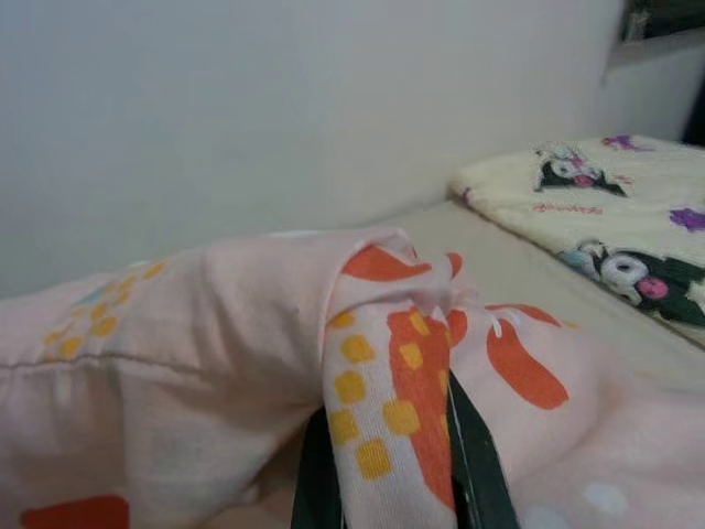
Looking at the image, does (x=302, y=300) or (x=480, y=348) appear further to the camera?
(x=480, y=348)

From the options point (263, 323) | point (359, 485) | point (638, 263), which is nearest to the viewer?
point (359, 485)

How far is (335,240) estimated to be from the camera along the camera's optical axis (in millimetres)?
93

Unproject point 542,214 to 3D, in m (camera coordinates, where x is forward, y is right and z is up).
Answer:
(0.981, 0.410, 0.106)

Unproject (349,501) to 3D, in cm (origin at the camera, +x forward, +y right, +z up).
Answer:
(6.2, -0.1, -3.3)

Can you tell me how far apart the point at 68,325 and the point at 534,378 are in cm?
12.8

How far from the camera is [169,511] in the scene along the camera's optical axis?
0.096 m

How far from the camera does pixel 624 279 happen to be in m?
0.797

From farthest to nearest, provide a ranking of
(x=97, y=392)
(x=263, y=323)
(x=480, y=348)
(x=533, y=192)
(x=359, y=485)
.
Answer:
(x=533, y=192) > (x=480, y=348) > (x=97, y=392) > (x=263, y=323) > (x=359, y=485)

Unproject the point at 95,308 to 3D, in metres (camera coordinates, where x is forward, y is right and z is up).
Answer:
(0.121, -0.071, -0.012)

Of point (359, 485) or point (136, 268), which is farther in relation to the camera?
point (136, 268)

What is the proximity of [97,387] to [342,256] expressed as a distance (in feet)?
0.221

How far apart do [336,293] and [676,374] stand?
0.771 meters

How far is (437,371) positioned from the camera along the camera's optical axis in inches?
2.93

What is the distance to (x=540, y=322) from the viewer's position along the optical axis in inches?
5.85

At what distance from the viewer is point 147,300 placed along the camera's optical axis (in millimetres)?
109

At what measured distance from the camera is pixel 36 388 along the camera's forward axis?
0.113 m

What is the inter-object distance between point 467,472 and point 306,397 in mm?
30

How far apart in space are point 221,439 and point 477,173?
3.583 ft

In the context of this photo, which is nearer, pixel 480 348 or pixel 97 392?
pixel 97 392

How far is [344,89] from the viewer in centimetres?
88.1

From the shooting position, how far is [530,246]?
0.951 m
